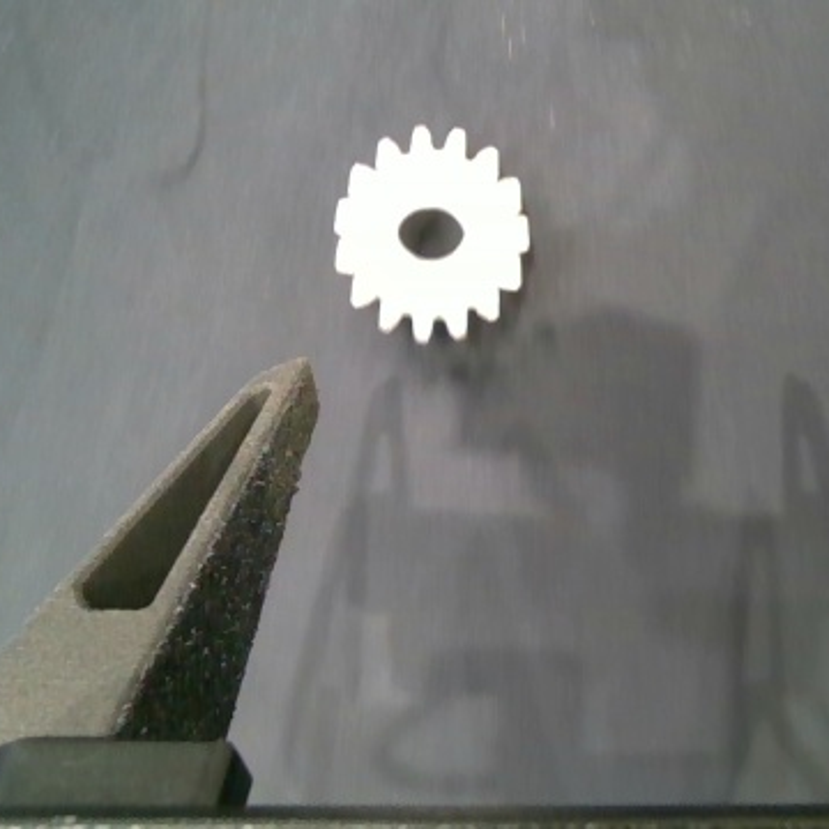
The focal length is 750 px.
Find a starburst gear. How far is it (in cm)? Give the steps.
Pixel: (429, 217)
Edge pixels: (426, 129), (436, 320)
Size in the image = √((436 − 426)² + (320 − 129)²) = 191 px
Actual size ≈ 4.0 cm
Distance from the camera = focal length × actual size ÷ size in the image = 750 × 4.0 ÷ 191 = 15.7 cm
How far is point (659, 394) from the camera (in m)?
0.185
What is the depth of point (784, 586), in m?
0.188
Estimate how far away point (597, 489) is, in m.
0.188
